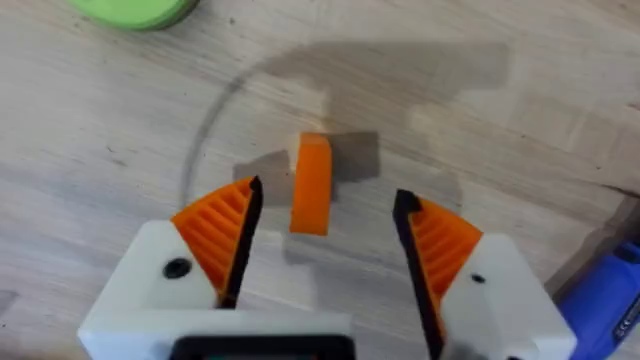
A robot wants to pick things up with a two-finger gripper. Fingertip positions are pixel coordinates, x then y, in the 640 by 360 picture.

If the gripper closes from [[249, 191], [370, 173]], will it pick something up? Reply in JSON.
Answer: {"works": true}

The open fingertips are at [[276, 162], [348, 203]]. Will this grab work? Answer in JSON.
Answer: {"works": true}

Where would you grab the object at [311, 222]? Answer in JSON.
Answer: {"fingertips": [[275, 176], [346, 185]]}

